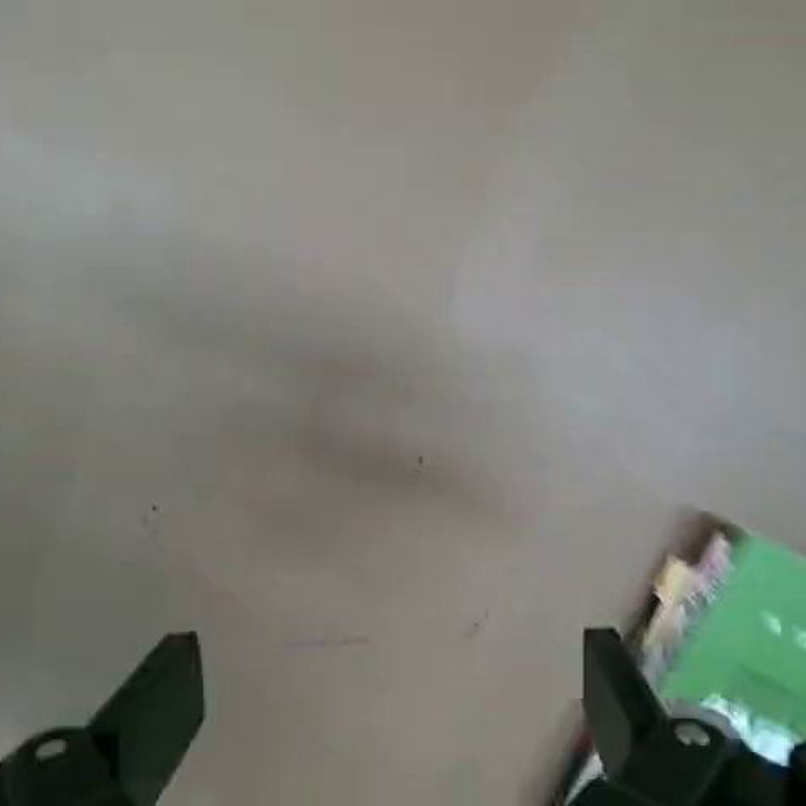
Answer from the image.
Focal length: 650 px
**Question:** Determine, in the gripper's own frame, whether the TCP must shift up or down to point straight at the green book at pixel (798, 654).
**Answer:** Down.

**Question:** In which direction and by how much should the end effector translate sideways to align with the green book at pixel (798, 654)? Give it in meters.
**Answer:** Right: 0.182 m.

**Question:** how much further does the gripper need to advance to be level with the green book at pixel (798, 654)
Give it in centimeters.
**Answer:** 14.5 cm.

